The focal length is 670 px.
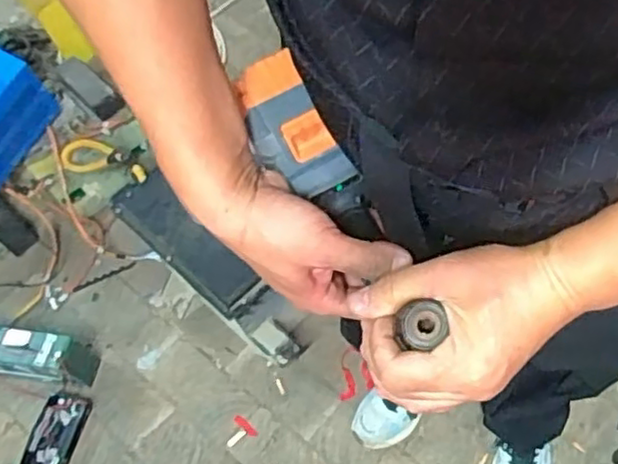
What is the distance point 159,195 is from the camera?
4.185ft

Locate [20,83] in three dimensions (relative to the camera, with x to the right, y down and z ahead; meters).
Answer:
(-0.534, -0.274, 1.427)

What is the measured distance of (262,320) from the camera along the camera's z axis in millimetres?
1277

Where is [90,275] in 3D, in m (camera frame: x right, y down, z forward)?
(-0.447, 0.101, 1.517)

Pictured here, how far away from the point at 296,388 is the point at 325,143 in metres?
0.925

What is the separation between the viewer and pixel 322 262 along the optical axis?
1.455ft

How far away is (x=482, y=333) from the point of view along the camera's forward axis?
36.8 cm

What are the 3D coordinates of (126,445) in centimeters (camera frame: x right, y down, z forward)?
(-33.7, 41.3, 132.7)

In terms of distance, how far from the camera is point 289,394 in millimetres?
1326

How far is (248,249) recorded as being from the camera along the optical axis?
452 mm

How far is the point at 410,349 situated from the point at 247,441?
99.4 cm

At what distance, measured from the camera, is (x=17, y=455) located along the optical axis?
1.360m

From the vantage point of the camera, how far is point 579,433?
118.3cm

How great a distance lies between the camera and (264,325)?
1.285 m

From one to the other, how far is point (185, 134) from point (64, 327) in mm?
1153

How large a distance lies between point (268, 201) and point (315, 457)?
3.025ft
